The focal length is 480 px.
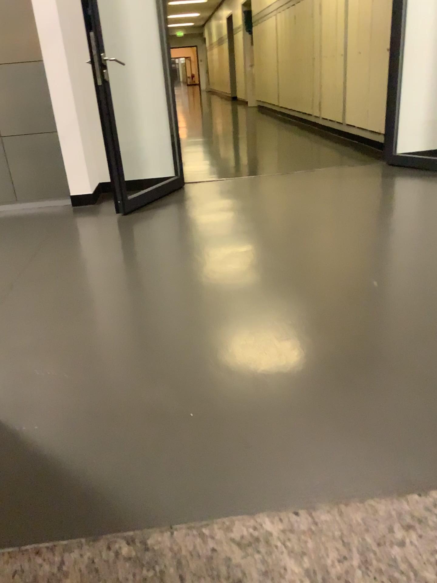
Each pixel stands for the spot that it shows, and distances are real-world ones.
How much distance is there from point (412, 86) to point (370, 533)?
4.19 m

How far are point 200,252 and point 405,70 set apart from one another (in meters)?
2.83

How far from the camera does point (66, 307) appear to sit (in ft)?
7.19

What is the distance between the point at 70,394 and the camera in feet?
5.17

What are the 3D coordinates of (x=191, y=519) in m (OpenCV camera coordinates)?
(-0.06, 0.53, 1.09)

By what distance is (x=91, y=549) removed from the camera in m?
1.04

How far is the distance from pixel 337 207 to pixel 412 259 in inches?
42.4

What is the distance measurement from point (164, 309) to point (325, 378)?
2.69 feet

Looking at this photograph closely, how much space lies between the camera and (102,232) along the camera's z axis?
3.22 m

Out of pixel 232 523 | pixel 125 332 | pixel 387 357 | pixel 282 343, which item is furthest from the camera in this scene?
pixel 125 332

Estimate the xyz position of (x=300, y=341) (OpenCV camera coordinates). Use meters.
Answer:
(0.31, 0.21, 1.78)

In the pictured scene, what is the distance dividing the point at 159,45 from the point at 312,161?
185 cm

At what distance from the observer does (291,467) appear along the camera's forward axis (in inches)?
48.0

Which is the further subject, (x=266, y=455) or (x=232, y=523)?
(x=266, y=455)

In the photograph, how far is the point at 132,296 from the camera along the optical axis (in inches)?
88.8

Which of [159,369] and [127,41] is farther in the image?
[127,41]

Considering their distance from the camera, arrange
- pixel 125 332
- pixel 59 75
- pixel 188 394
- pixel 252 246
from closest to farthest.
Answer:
pixel 188 394 → pixel 125 332 → pixel 252 246 → pixel 59 75

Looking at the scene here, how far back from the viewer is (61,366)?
1.73m

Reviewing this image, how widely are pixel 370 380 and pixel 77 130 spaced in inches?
127

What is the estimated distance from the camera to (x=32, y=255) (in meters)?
2.91

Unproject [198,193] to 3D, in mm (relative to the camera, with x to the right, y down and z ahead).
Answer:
(-162, -760, 3996)

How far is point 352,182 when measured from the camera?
158 inches

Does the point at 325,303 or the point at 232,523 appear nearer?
the point at 232,523
